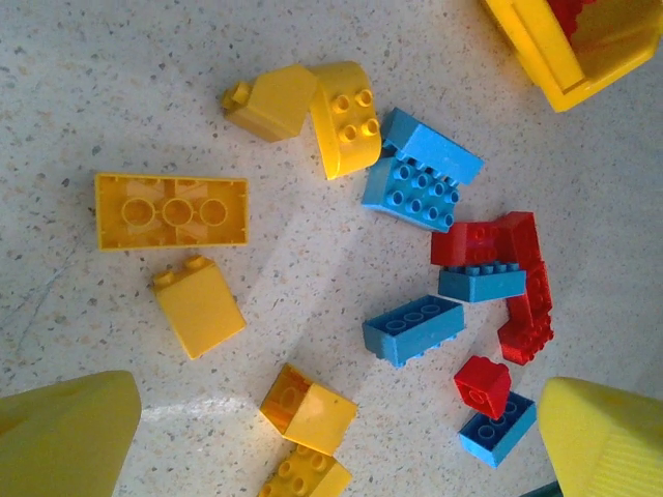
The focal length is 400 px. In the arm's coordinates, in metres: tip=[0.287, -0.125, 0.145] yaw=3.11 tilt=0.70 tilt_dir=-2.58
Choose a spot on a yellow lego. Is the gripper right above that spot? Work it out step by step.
Yellow lego: pixel (143, 211)
Spot straight below the gripper: (194, 298)
Offset right in the picture ~ -0.020 m
Offset up in the picture ~ 0.041 m
Picture right, in the arm's axes = (cos(yaw), sin(yaw)) = (cos(3.11), sin(3.11)) = (-1.000, 0.032)
Picture up, in the arm's axes = (-sin(yaw), cos(yaw)) = (-0.032, -1.000)
Move = offset right * picture right + offset up * picture up = -0.020 * (-1.000, 0.032) + 0.041 * (-0.032, -1.000) = (0.019, -0.042) m
New position = tip + move = (0.287, -0.125) + (0.019, -0.042) = (0.306, -0.167) m
Length of the move = sqrt(0.019**2 + (-0.042)**2) = 0.046 m
Lined up (within 0.02 m)? 0.046 >= 0.02, so no
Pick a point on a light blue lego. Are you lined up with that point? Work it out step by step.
Light blue lego: pixel (399, 335)
Spot straight below the gripper: (194, 298)
Offset right in the picture ~ 0.116 m
Offset up in the picture ~ -0.034 m
Picture right, in the arm's axes = (cos(yaw), sin(yaw)) = (cos(3.11), sin(3.11)) = (-1.000, 0.032)
Picture up, in the arm's axes = (-sin(yaw), cos(yaw)) = (-0.032, -1.000)
Move = offset right * picture right + offset up * picture up = 0.116 * (-1.000, 0.032) + (-0.034) * (-0.032, -1.000) = (-0.115, 0.038) m
New position = tip + move = (0.287, -0.125) + (-0.115, 0.038) = (0.172, -0.087) m
Length of the move = sqrt((-0.115)**2 + 0.038**2) = 0.121 m
Lined up (within 0.02 m)? 0.121 >= 0.02, so no
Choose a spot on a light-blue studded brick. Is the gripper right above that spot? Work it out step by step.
Light-blue studded brick: pixel (487, 282)
Spot straight below the gripper: (194, 298)
Offset right in the picture ~ 0.198 m
Offset up in the picture ~ -0.010 m (measured in the arm's xy plane; from this camera angle, the point appears above the landing spot)
Picture right, in the arm's axes = (cos(yaw), sin(yaw)) = (cos(3.11), sin(3.11)) = (-1.000, 0.032)
Picture up, in the arm's axes = (-sin(yaw), cos(yaw)) = (-0.032, -1.000)
Move = offset right * picture right + offset up * picture up = 0.198 * (-1.000, 0.032) + (-0.010) * (-0.032, -1.000) = (-0.198, 0.016) m
New position = tip + move = (0.287, -0.125) + (-0.198, 0.016) = (0.089, -0.109) m
Length of the move = sqrt((-0.198)**2 + 0.016**2) = 0.199 m
Lined up (within 0.02 m)? 0.199 >= 0.02, so no
